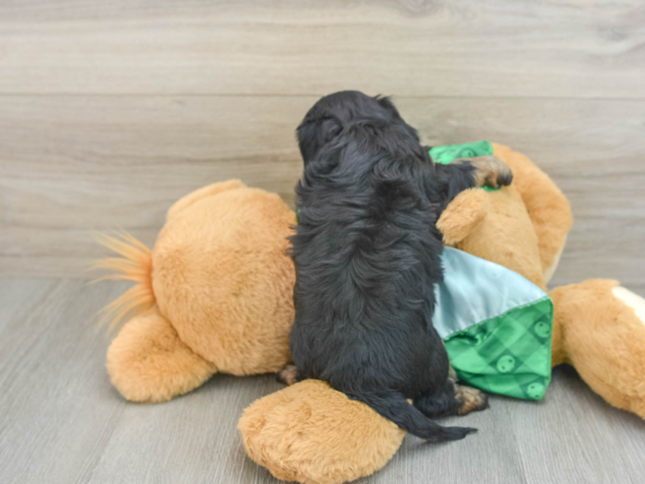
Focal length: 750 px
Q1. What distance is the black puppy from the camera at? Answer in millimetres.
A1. 499

